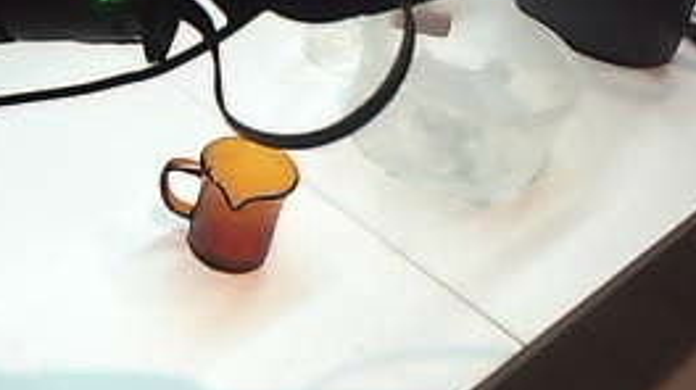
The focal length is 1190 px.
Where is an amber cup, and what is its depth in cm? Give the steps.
Location: (251, 177)
Endpoints: (196, 255), (244, 141)
Span in the image = sqrt((244 - 196)^2 + (255 - 141)^2) = 124 px
True span: about 7.3 cm
Distance = focal length * true span / span in the image = 1190 * 7.3 / 124 = 70.1 cm
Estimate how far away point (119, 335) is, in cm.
65.3
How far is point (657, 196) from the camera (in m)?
0.87
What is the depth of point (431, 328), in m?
0.71
